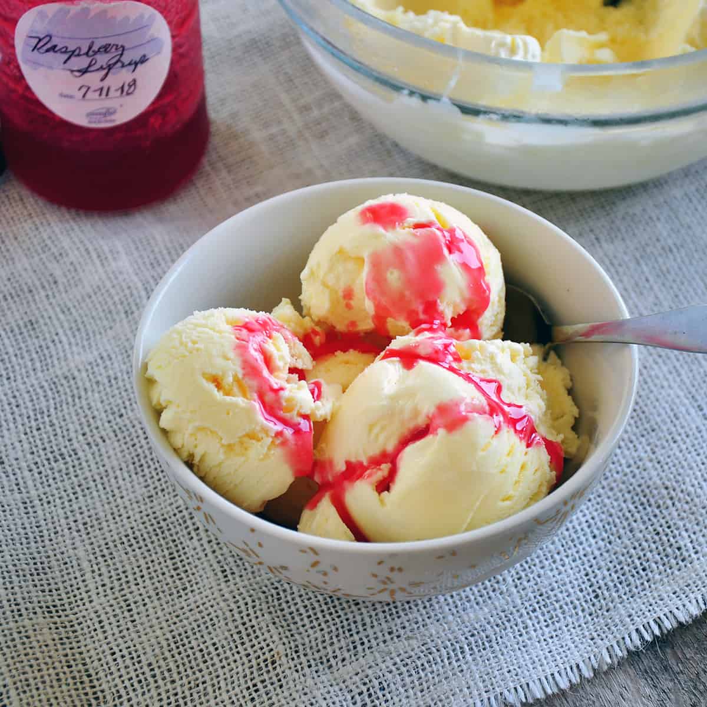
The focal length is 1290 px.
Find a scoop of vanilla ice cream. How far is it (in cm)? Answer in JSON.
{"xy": [436, 442], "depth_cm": 33.1}
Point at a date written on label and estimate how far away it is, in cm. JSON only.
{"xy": [107, 91], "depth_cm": 42.8}
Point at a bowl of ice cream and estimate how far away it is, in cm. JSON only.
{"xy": [381, 386], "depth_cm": 34.3}
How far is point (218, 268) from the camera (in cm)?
38.5
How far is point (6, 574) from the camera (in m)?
0.375
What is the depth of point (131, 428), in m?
0.411
